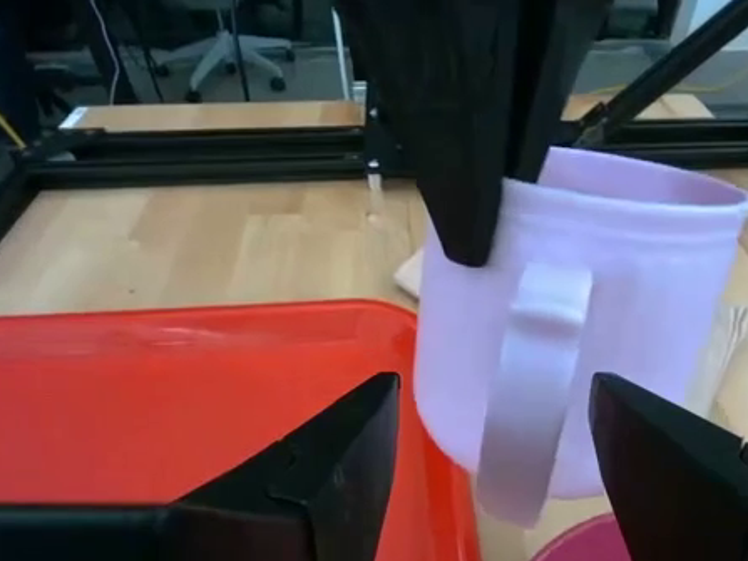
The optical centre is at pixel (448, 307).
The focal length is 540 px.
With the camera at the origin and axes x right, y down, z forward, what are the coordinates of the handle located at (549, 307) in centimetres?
[1.9, 0.0, 10.2]
